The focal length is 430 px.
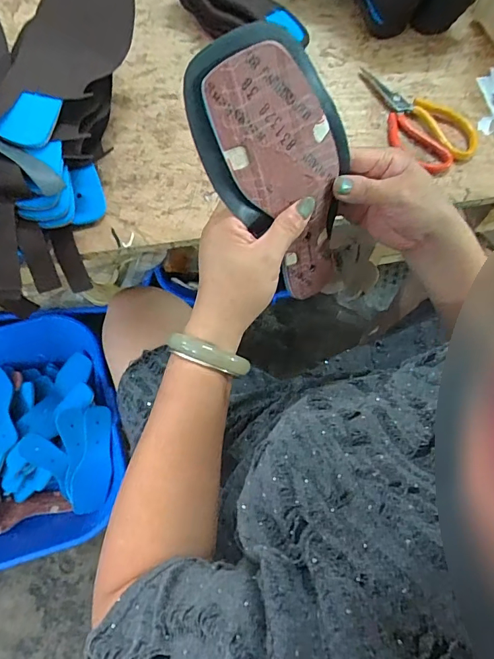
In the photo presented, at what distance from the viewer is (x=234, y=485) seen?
1.329 feet

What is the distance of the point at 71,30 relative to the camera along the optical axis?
1.569 feet

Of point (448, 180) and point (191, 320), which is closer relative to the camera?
point (191, 320)

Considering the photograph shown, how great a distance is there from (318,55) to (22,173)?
451 millimetres

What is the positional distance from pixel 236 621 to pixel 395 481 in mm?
97

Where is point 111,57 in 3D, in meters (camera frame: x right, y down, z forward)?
(-0.153, -0.308, 0.485)

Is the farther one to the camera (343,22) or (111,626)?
(343,22)

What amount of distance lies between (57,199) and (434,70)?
1.796ft

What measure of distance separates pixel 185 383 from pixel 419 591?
0.21 m

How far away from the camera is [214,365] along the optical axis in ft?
1.06

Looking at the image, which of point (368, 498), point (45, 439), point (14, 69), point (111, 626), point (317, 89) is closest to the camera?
point (368, 498)

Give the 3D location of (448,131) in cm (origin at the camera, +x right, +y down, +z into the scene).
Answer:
(26.5, -26.0, 56.2)

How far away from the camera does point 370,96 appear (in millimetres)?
585

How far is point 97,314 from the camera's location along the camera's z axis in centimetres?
104.3

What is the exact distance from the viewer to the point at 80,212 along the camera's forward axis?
0.49 meters

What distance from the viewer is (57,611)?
0.95 m

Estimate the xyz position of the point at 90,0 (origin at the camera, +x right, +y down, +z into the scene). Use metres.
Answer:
(-0.175, -0.367, 0.478)

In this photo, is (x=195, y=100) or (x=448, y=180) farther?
(x=448, y=180)

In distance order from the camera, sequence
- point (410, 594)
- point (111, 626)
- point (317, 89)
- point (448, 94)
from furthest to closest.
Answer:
point (448, 94) → point (317, 89) → point (111, 626) → point (410, 594)

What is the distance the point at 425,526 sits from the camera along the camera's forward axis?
0.18 m

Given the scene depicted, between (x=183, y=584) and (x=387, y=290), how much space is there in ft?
3.63

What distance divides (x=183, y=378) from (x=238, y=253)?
102 millimetres

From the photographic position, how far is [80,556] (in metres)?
0.98
